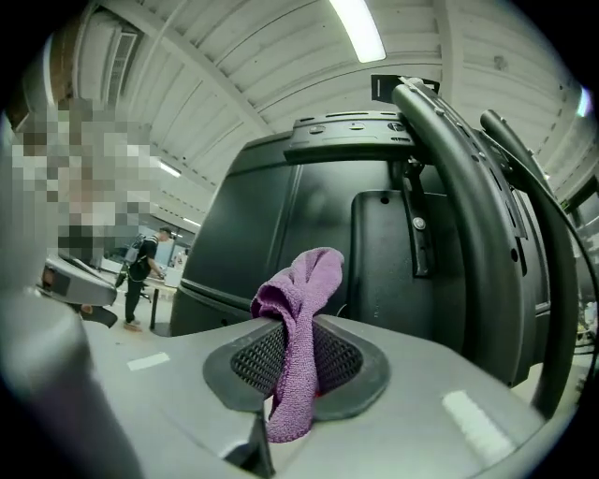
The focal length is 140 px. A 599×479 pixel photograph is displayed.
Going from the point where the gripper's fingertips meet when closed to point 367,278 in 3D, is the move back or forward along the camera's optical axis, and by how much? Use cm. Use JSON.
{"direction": "forward", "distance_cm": 5.5}

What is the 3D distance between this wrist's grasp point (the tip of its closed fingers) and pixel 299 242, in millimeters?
136

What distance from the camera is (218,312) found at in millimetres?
192

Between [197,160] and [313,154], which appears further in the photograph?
[197,160]

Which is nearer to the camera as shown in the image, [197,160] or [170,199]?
[197,160]

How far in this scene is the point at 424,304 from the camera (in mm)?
121

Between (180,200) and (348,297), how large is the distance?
16.517 ft

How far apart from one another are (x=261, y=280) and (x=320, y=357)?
162 mm

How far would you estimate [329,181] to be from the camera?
0.865ft

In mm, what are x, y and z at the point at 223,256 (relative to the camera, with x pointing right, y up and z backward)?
(-156, -28, -267)

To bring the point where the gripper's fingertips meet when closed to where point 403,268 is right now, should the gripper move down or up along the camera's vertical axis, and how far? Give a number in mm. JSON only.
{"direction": "up", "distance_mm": 23}

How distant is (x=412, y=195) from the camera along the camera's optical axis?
0.547 ft

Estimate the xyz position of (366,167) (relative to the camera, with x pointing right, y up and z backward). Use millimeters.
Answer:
(135, 153, -252)

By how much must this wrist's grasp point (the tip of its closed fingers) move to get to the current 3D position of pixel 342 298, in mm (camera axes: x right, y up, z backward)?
(63, -21, -70)

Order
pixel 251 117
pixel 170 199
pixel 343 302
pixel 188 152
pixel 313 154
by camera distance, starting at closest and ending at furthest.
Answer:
pixel 343 302 → pixel 313 154 → pixel 251 117 → pixel 188 152 → pixel 170 199

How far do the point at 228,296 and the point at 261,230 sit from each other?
0.438ft

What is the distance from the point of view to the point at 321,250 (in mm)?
144

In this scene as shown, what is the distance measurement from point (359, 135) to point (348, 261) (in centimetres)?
19.3

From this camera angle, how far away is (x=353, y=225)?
0.208 m

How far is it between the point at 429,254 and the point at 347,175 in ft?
0.662

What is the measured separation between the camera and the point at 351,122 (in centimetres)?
19.4

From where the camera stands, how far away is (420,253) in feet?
0.459

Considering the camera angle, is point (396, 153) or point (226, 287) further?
point (226, 287)

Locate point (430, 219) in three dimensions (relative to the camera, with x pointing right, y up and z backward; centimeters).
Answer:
(17.4, 3.1, -14.7)

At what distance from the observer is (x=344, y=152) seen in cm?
18.0

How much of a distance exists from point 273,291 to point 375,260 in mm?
133

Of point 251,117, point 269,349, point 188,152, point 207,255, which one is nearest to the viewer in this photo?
point 269,349
